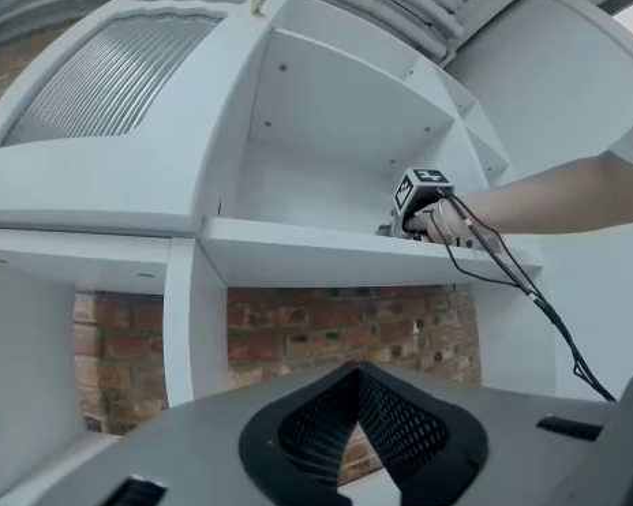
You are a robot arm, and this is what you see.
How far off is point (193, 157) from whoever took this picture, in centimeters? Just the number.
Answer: 11.7
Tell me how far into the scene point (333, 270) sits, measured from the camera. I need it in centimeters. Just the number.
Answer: 24.5
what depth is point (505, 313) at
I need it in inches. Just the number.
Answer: 17.1
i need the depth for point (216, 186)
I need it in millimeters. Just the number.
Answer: 161
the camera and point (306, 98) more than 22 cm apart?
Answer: Yes.
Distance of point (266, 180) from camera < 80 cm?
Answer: Yes.
